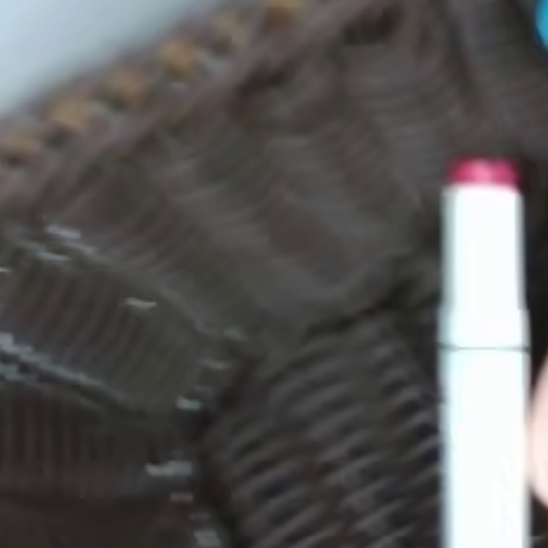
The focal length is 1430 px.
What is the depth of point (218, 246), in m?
0.29
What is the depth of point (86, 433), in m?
0.29
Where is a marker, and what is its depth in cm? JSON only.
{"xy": [485, 461], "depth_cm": 28.5}
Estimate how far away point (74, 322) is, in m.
0.28
